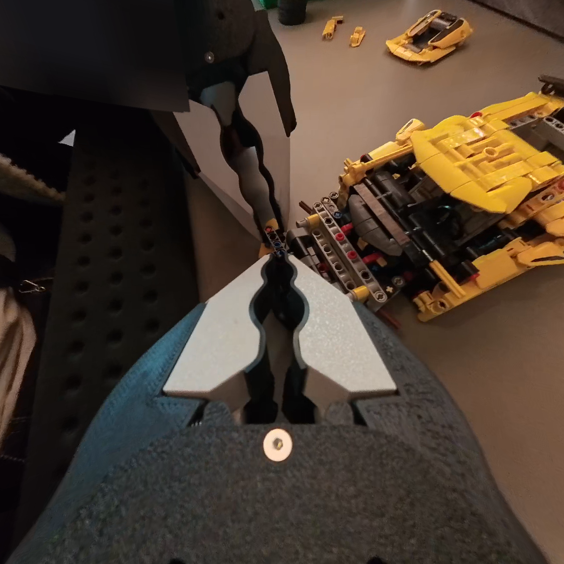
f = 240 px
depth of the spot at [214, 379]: 0.067 meters
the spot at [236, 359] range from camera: 0.073 meters
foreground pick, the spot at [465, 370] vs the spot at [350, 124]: the spot at [465, 370]
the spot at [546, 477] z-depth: 0.126 meters
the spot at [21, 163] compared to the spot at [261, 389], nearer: the spot at [261, 389]
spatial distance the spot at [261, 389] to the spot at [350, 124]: 0.286 meters
